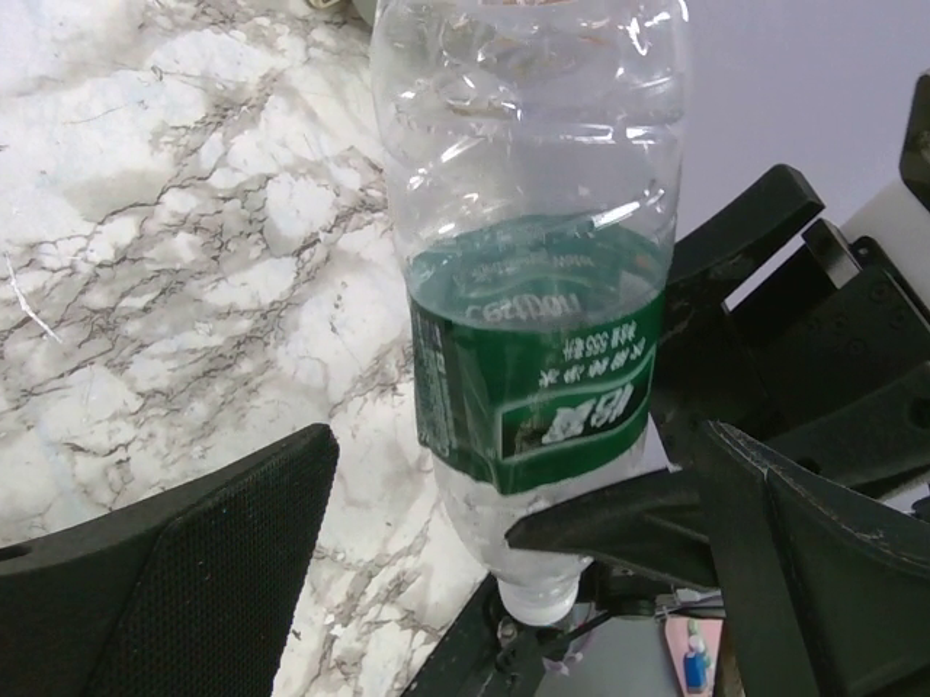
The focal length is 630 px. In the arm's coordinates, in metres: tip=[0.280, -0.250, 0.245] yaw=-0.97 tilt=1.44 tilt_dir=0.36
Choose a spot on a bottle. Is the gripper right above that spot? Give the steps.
Bottle: pixel (531, 87)
Going straight down, the gripper lands at: (5, 521)
Offset right in the picture ≈ -0.043 m, ignoring height (the point only appears right of the landing spot because of the viewpoint)
Offset up in the picture ≈ 0.056 m
Picture right, in the arm's axes = (cos(yaw), sin(yaw)) = (cos(-0.97), sin(-0.97)) = (0.565, -0.825)
Picture up, in the arm's axes = (-sin(yaw), cos(yaw)) = (0.825, 0.565)
Move = offset right * picture right + offset up * picture up = -0.043 * (0.565, -0.825) + 0.056 * (0.825, 0.565) = (0.022, 0.067) m
Goal = tip + move = (0.280, -0.250) + (0.022, 0.067) = (0.302, -0.183) m
Length of the move = sqrt(0.022^2 + 0.067^2) = 0.071 m
Lined up (within 0.02 m)? 0.071 >= 0.02, so no
